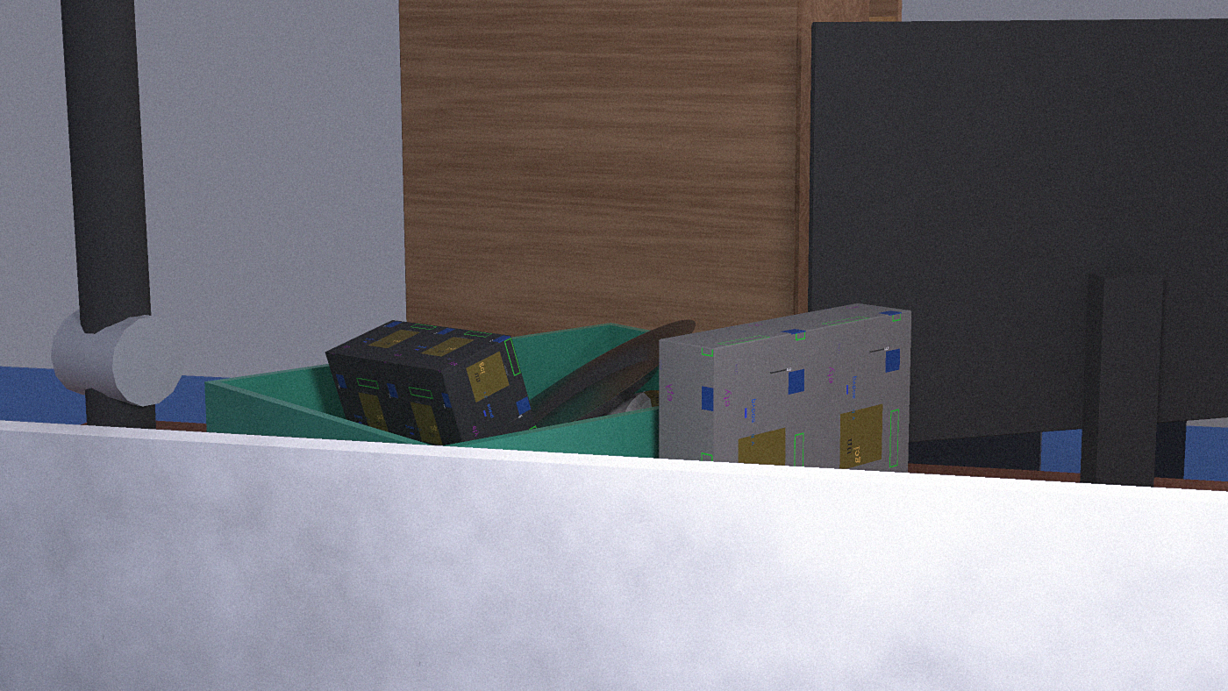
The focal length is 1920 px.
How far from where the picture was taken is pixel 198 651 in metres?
0.952

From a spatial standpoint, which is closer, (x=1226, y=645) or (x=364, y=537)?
(x=1226, y=645)

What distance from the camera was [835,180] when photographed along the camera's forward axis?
59.15 inches

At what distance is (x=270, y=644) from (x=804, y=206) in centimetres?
94.9

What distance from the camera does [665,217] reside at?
183.1cm

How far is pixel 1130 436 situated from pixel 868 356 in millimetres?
325

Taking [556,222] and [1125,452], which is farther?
[556,222]

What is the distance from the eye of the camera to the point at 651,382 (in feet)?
5.426

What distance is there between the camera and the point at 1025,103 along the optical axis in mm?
1540

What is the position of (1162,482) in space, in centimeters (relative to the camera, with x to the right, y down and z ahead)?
(57.8, 14.5, 202.3)

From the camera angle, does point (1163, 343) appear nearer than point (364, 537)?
No

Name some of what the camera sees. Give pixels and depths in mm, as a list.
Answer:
- monitor (1032, 220): 1560 mm

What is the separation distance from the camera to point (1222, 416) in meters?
1.646

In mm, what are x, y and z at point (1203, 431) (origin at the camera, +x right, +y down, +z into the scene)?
(1736, 254, 5655)

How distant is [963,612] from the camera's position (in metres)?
0.847

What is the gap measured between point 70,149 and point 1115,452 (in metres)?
0.920

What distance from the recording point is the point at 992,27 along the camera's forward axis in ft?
4.987

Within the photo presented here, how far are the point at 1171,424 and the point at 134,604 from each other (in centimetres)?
373.9
